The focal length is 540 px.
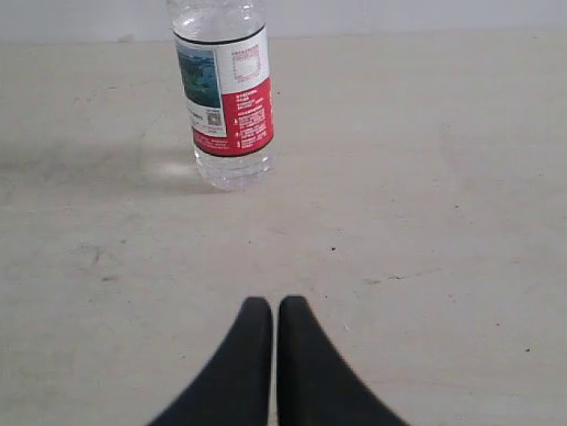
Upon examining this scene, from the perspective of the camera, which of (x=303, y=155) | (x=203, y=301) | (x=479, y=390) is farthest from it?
(x=303, y=155)

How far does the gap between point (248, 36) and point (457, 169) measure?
7.69 inches

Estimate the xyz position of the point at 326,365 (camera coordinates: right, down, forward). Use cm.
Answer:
(0.7, 2.4, 8.8)

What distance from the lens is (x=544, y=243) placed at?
14.22 inches

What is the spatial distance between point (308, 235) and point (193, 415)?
0.306 m

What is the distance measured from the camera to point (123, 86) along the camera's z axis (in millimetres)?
569

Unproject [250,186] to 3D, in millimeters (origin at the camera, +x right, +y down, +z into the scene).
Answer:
(-26, -21, 423)

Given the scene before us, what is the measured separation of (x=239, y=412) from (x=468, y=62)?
22.29 inches

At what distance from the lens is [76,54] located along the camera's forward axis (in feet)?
2.092

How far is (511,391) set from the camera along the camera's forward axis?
28.2 cm

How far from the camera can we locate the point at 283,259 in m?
0.362

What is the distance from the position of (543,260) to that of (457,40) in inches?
13.84

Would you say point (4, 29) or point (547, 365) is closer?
point (547, 365)

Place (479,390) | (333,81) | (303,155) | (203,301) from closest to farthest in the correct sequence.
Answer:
(479,390)
(203,301)
(303,155)
(333,81)

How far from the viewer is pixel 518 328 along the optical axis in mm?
311

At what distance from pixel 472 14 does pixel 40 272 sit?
52.7 centimetres

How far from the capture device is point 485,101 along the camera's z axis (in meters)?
0.506

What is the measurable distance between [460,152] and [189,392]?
40.5 cm

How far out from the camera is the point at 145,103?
21.14 inches

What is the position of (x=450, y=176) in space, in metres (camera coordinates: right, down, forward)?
(0.130, -0.029, 0.421)

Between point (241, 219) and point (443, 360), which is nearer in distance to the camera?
point (443, 360)

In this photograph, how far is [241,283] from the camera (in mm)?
348
